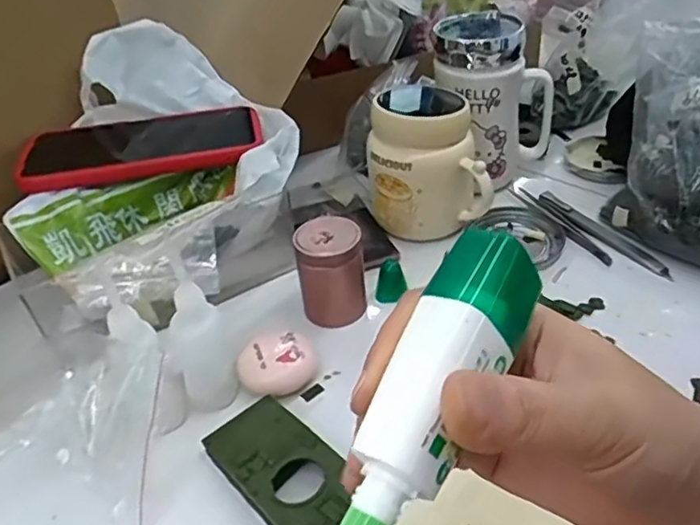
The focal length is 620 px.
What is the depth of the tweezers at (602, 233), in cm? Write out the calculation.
Opposite edges: (515, 185), (672, 279)
Real span across the view ≈ 15.1 cm
Span in the image = √((672 - 515)² + (279 - 185)²) = 183 px
Depth = focal length · real span / span in the image = 620 · 15.1 / 183 = 51.2 cm
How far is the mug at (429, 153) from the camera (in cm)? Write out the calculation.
Opposite edges: (428, 85), (428, 241)
Real span across the view ≈ 12.8 cm
Span in the image = 241 - 85 = 156 px
Depth = focal length · real span / span in the image = 620 · 12.8 / 156 = 50.9 cm
